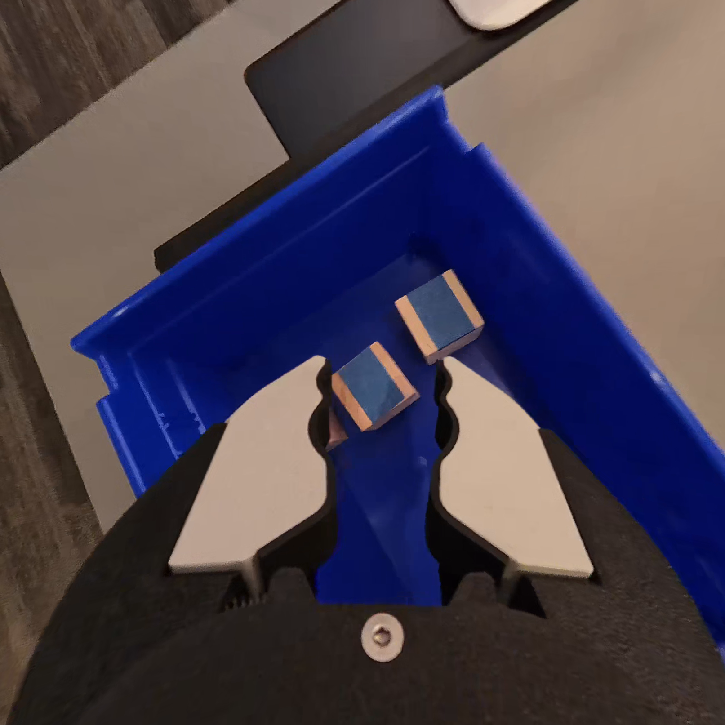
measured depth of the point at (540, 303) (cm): 17.1
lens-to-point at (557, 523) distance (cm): 6.6
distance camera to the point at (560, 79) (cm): 25.7
